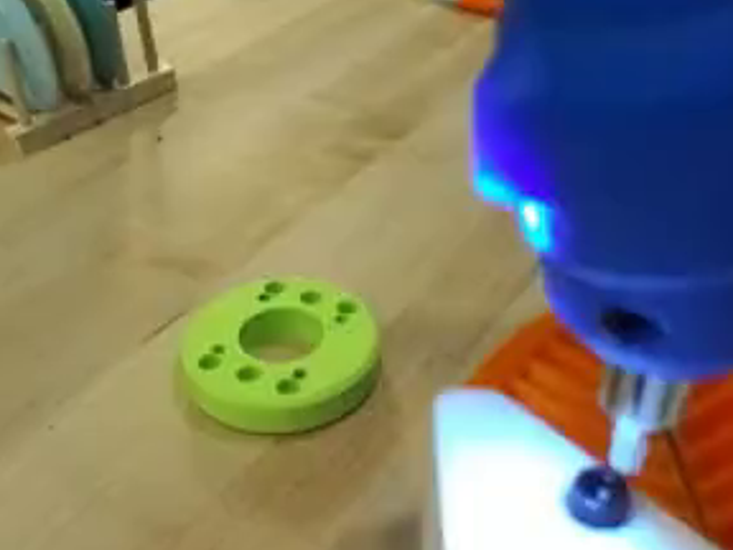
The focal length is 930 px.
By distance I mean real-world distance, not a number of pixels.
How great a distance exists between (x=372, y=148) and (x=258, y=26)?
0.229 meters

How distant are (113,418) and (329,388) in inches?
3.77

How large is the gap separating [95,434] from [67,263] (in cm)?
13.2

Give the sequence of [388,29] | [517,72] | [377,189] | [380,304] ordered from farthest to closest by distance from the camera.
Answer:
[388,29]
[377,189]
[380,304]
[517,72]

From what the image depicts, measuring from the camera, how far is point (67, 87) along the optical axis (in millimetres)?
599

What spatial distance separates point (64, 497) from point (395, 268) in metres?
0.202

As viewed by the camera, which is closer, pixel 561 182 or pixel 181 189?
pixel 561 182

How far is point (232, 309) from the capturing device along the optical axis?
1.420 feet

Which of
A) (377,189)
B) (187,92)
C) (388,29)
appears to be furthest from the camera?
(388,29)

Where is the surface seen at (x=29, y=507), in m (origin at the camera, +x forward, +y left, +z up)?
(0.367, 0.132, -0.091)

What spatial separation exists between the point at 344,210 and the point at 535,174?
0.424 meters

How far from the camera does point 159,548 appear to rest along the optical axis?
1.147ft

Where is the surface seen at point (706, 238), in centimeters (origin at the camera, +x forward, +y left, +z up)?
(10.7, -4.0, 0.4)

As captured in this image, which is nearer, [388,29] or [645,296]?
[645,296]

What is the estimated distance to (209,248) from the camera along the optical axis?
0.506 meters

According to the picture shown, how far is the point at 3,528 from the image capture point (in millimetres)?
359

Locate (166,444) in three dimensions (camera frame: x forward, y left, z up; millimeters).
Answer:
(392, 84, -71)

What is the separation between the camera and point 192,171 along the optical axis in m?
0.572

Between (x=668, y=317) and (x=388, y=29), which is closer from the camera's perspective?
(x=668, y=317)

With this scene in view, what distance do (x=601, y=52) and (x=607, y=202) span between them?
0.060 ft

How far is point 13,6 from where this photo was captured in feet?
1.819

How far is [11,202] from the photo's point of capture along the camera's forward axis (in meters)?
0.549

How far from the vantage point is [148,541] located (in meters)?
0.353
